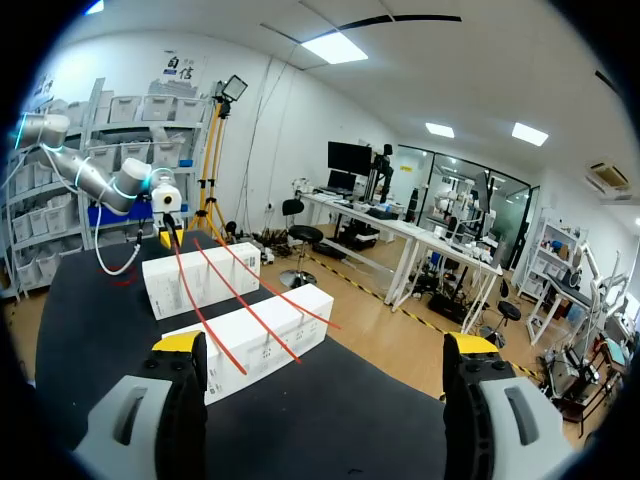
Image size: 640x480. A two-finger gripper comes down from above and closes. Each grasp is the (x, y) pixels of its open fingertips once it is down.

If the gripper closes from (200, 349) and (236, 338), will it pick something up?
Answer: Yes

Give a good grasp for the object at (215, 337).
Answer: [[204, 343], [223, 334]]

